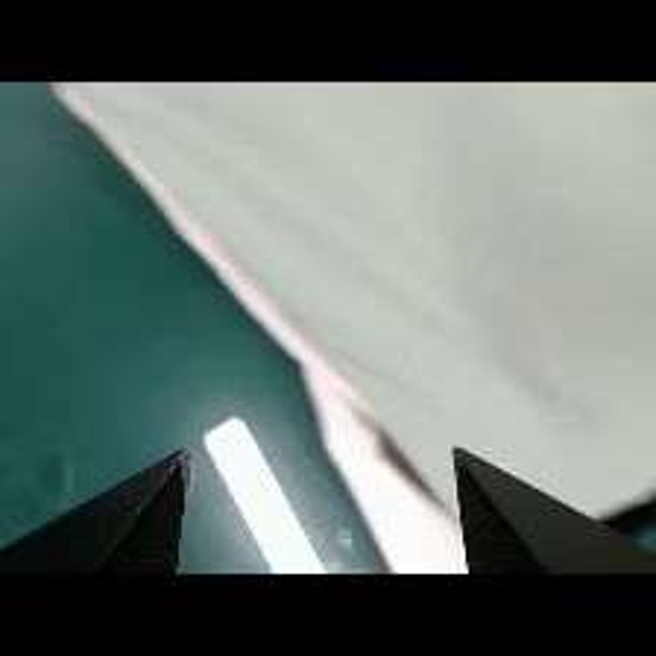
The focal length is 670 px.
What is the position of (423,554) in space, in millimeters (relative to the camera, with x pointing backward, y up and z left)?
(-376, -107, -78)

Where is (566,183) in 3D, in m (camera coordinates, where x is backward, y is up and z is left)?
(-0.382, 0.103, -0.160)

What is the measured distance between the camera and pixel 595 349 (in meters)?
0.37

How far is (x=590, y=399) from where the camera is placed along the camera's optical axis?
36.4 centimetres

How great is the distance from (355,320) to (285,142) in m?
0.12

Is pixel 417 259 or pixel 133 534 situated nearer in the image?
pixel 133 534

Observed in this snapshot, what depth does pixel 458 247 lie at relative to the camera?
0.38 m

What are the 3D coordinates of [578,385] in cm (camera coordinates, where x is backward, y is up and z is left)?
(-36.6, -1.1, -16.0)

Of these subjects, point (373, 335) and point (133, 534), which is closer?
point (133, 534)

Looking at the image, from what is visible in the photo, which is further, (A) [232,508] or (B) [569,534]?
(A) [232,508]

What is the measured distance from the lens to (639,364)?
1.189 feet

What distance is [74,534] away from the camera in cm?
11.9

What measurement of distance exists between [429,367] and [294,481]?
103 millimetres

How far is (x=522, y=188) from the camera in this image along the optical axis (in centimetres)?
38.2

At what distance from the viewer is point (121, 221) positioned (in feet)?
1.37

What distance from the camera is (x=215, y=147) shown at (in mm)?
407

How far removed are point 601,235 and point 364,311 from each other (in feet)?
0.45

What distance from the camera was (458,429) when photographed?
1.228 ft

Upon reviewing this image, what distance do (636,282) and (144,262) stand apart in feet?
0.93

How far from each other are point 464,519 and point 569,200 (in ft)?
0.93

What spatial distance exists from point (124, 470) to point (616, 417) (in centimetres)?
28.7
